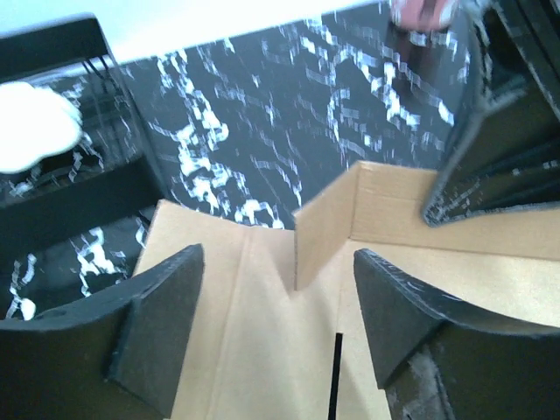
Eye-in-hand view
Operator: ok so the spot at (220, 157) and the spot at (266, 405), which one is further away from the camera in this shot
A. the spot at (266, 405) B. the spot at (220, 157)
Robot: B
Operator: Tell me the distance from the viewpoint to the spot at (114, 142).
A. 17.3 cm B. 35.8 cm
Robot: B
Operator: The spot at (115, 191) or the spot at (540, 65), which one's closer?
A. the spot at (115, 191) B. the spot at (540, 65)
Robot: B
